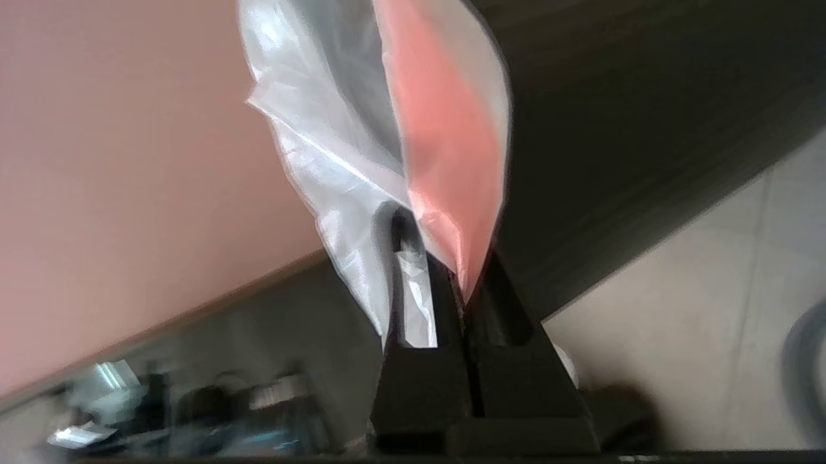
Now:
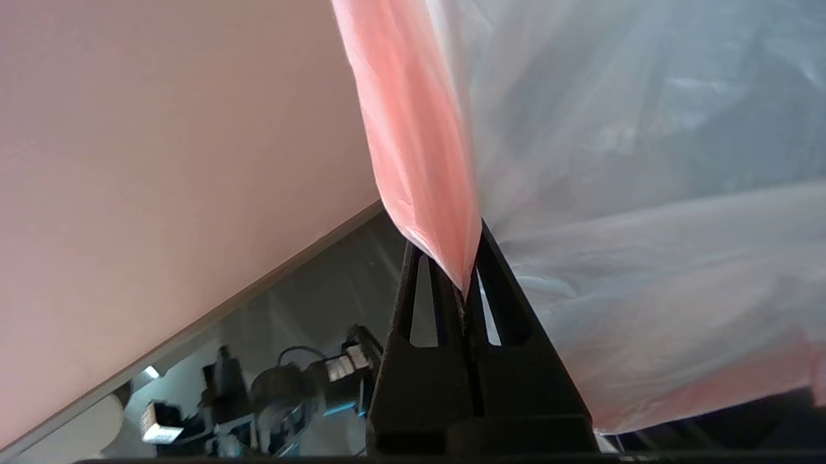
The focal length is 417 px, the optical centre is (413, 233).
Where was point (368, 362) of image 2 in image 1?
[294, 394]
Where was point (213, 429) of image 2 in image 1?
[127, 439]
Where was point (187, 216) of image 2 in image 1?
[150, 234]
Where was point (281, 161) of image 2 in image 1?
[246, 195]
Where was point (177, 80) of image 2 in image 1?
[160, 114]
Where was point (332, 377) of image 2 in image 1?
[254, 403]
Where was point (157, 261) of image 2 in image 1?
[116, 271]
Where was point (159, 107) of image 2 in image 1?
[139, 135]
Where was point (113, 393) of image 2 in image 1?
[48, 393]
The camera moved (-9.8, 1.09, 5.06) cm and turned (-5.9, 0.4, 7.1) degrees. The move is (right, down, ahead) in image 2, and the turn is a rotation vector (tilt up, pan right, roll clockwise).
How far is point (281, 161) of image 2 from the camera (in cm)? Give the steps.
Match in image 1: (246, 195)
Lens distortion: small
Without the rotation = (246, 195) rotated by (5.9, -0.4, -7.1) degrees = (234, 173)
Shift in x = 234 - 281 = -47 px
Pixels from centre = 234 - 413 = -179 px
Depth = (focal length * move right - pixels from centre * move ahead) / shift = (417 * (-9.8) - (-179) * 5.06) / (-47) = (-4086.6 - (-905.74)) / (-47) = -3180.86 / (-47) = 67.7 cm
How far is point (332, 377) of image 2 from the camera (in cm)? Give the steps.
Match in image 1: (254, 403)
Lens distortion: small
Without the rotation = (254, 403) rotated by (5.9, -0.4, -7.1) degrees = (276, 373)
Shift in x = 276 - 332 = -56 px
Pixels from centre = 276 - 413 = -137 px
Depth = (focal length * move right - pixels from centre * move ahead) / shift = (417 * (-9.8) - (-137) * 5.06) / (-56) = (-4086.6 - (-693.22)) / (-56) = -3393.38 / (-56) = 60.6 cm
